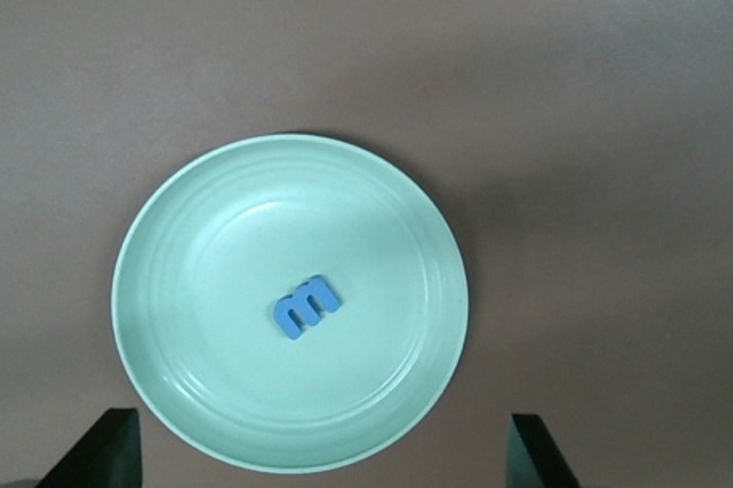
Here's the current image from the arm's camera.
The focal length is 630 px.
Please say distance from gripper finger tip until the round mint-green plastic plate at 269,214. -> around 20.9cm
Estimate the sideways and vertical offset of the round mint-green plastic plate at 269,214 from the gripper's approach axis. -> left: 4.5cm, up: 4.2cm
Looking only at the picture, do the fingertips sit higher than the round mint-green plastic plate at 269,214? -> no
